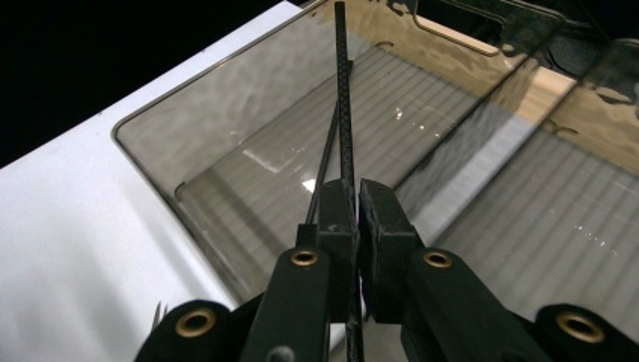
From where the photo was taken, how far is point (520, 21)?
9.15 inches

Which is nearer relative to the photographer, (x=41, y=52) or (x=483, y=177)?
(x=483, y=177)

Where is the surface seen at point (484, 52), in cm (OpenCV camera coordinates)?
(13.5, -10.5, 26.6)

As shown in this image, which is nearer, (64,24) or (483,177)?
(483,177)

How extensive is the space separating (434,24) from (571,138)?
144 mm

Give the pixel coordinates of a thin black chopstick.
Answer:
(341, 91)

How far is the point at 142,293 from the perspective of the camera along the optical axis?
221mm

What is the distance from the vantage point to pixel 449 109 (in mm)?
276

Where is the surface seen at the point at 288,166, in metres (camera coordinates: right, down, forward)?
(-0.024, -0.011, 0.263)

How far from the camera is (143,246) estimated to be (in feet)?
0.788

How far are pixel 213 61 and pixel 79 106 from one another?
0.157 m

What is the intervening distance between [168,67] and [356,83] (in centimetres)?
24.4

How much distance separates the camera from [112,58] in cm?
36.5

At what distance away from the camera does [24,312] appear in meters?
0.223

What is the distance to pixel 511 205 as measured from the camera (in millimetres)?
224

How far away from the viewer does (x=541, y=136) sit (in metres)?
0.251

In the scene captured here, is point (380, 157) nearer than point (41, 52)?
Yes

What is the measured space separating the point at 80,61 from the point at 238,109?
0.732ft
